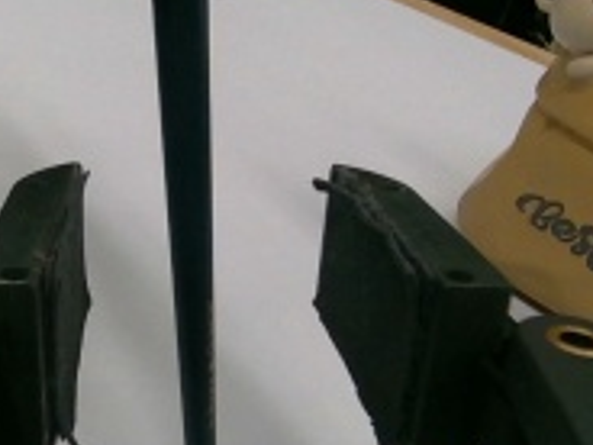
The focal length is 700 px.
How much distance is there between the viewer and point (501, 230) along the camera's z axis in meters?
0.248

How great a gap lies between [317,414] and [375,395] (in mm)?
101

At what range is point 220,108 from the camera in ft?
1.055

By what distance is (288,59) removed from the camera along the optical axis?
0.388 m

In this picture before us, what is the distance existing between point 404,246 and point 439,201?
217 mm

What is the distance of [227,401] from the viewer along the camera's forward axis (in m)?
0.184

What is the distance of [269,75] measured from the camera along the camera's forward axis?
1.192 ft

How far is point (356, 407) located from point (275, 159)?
127mm

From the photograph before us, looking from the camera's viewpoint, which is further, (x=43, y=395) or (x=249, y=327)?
(x=249, y=327)

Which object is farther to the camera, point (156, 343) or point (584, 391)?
point (156, 343)

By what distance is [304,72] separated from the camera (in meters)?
0.379

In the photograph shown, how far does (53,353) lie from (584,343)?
0.054m

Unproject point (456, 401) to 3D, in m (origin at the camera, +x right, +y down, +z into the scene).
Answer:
(0.017, 0.020, 0.083)

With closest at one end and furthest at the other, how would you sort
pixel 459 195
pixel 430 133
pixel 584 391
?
pixel 584 391 < pixel 459 195 < pixel 430 133

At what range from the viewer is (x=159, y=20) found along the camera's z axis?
0.090m

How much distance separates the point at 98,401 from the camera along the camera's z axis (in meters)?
0.172

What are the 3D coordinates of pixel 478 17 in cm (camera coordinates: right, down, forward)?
(39.3, -45.8, 166.3)

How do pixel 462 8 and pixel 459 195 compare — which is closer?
pixel 459 195

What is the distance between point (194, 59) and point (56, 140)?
19.7 centimetres

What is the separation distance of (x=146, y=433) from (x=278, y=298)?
68mm

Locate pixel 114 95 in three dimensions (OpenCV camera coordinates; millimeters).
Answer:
(-83, -58, 309)

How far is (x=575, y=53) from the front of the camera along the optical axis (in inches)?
8.80

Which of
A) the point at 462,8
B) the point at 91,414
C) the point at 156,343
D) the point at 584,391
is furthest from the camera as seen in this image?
the point at 462,8
